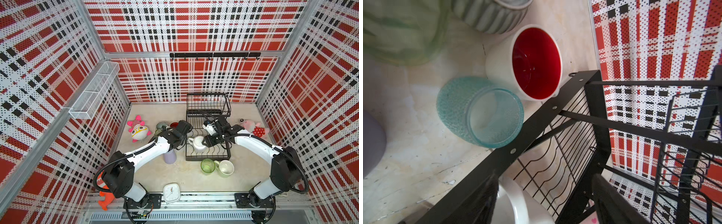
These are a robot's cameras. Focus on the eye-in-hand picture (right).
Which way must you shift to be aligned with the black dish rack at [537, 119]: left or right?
left
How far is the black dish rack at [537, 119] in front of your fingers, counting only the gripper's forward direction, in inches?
4.5
